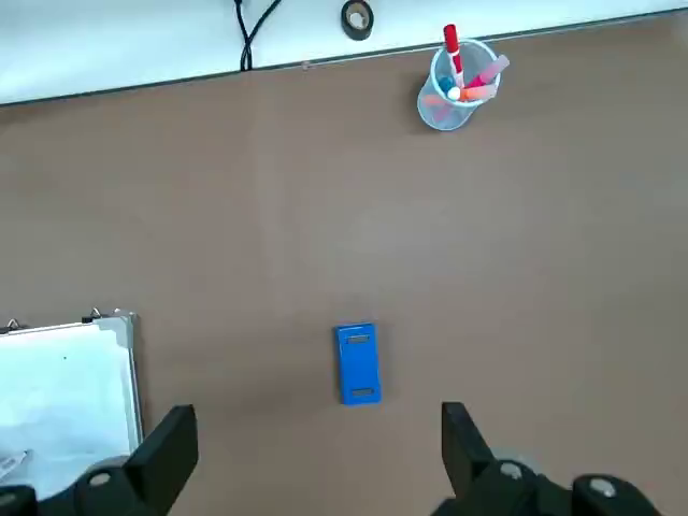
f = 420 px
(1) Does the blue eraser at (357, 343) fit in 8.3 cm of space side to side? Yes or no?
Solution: Yes.
